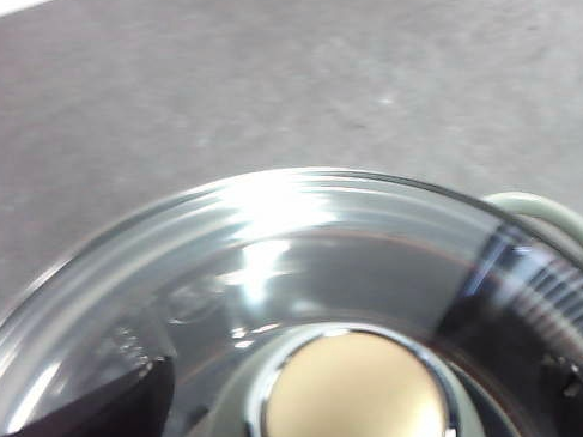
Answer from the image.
To get the tool pointing straight at the round knob, which way do I go and by how much (millimetres)? Leave out the unit. Use signs: + is right and down. Answer: (0, 5)
Along the viewing direction, how far away is the round knob (millimetres)? Leave out the unit. Answer: 122
